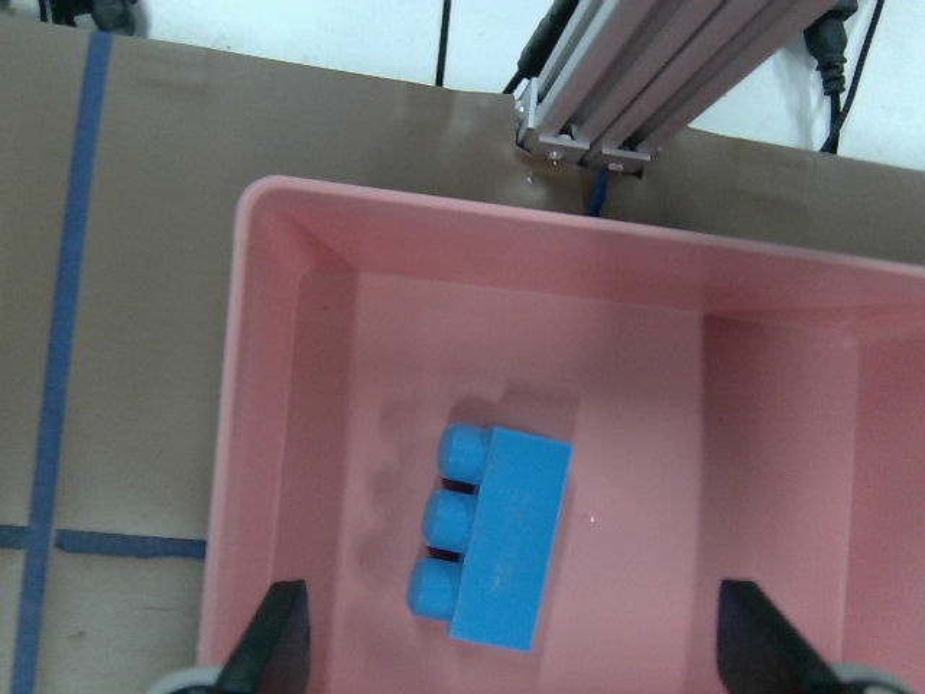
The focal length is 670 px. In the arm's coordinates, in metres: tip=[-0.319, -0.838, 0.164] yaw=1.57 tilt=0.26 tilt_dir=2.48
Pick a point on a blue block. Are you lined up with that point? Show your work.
Blue block: pixel (499, 528)
Going straight down, the gripper lands at: (446, 509)
Gap right in the picture ≈ 0.023 m
Gap up in the picture ≈ -0.009 m
Picture right, in the arm's axes = (cos(yaw), sin(yaw)) = (cos(1.57), sin(1.57)) = (0.001, 1.000)
Picture up, in the arm's axes = (-sin(yaw), cos(yaw)) = (-1.000, 0.001)
Move = gap right · picture right + gap up · picture up = 0.023 · (0.001, 1.000) + (-0.009) · (-1.000, 0.001) = (0.009, 0.023) m
Target = tip + move = (-0.319, -0.838) + (0.009, 0.023) = (-0.310, -0.815) m
Distance to move = √(0.009² + 0.023²) = 0.025 m
Lined up (within 0.02 m)? 0.025 ≥ 0.02, so no
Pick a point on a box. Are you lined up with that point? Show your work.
Box: pixel (733, 383)
Going straight down, the gripper lands at: (446, 509)
Gap right in the picture ≈ 0.158 m
Gap up in the picture ≈ 0.055 m
Picture right, in the arm's axes = (cos(yaw), sin(yaw)) = (cos(1.57), sin(1.57)) = (0.001, 1.000)
Picture up, in the arm's axes = (-sin(yaw), cos(yaw)) = (-1.000, 0.001)
Move = gap right · picture right + gap up · picture up = 0.158 · (0.001, 1.000) + 0.055 · (-1.000, 0.001) = (-0.055, 0.158) m
Target = tip + move = (-0.319, -0.838) + (-0.055, 0.158) = (-0.374, -0.680) m
Distance to move = √((-0.055)² + 0.158²) = 0.167 m
Lined up (within 0.02 m)? 0.167 ≥ 0.02, so no
